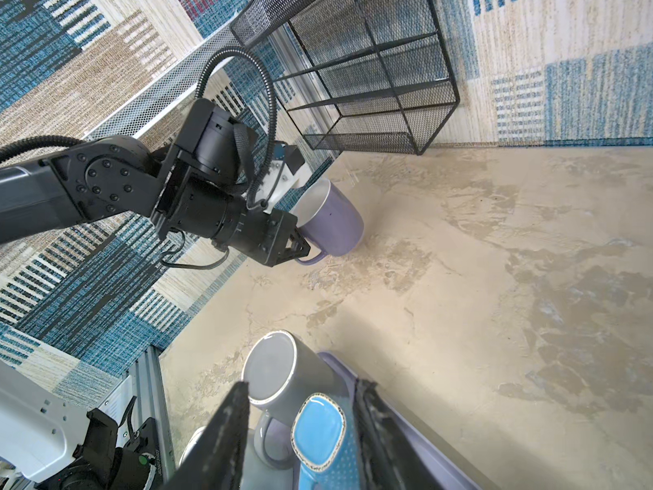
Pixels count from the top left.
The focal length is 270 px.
How far from the camera would you say point (529, 462) is?
A) 32.5 in B) 5.4 in C) 9.8 in D) 17.8 in
C
How far from the camera would you say point (203, 261) is?
A) 76.8 in B) 46.0 in C) 128.3 in D) 27.5 in
D
How far from the camera would you say point (509, 68) is?
A) 17.0 in B) 9.1 in C) 4.9 in D) 31.8 in
A
How far from the camera would you say point (48, 341) is?
A) 58.3 in B) 13.0 in C) 21.5 in D) 35.4 in
C
How far from the camera would you say point (121, 271) is?
A) 12.4 in B) 44.2 in C) 23.4 in
C
How far from the camera would you say point (435, 61) is?
A) 18.7 in B) 30.2 in
A
